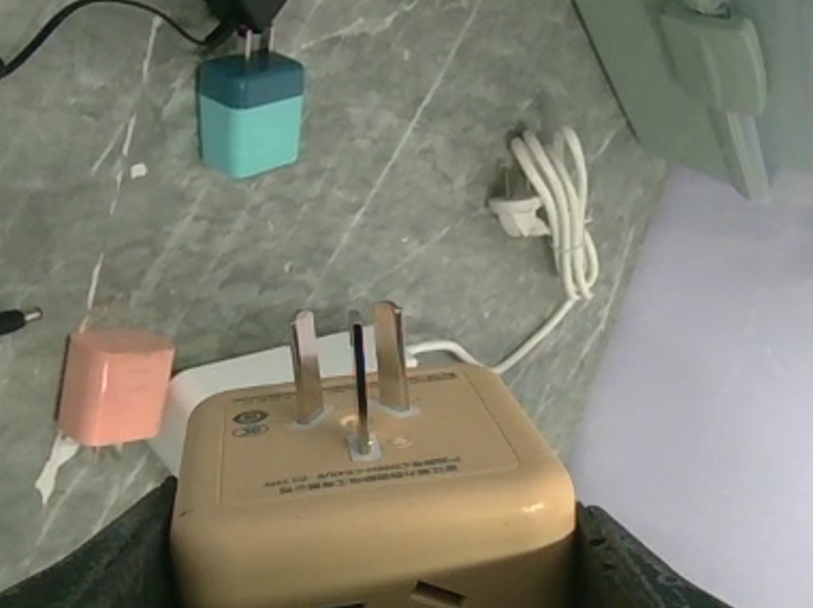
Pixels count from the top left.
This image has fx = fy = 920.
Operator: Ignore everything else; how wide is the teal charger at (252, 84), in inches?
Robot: 1.7 inches
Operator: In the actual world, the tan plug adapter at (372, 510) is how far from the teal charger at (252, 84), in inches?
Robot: 11.9 inches
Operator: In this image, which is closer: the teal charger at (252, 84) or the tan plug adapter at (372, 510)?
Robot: The tan plug adapter
